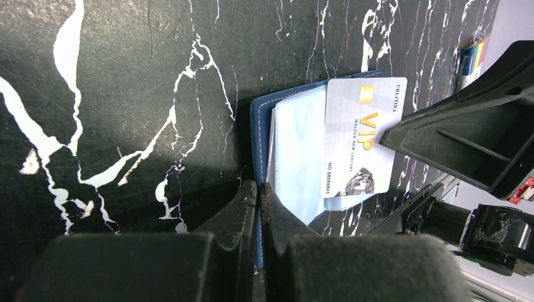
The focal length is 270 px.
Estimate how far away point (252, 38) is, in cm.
13.0
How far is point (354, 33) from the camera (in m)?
0.191
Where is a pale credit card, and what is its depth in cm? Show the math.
Position in the image: (364, 100)
Opposite edges: (360, 194), (367, 78)
Span in pixels = sqrt((367 - 360)**2 + (194 - 78)**2) = 116 px
Real span ~ 8.2 cm
Depth = focal length * real span / span in pixels = 270 * 8.2 / 116 = 19.1 cm
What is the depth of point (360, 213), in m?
0.276
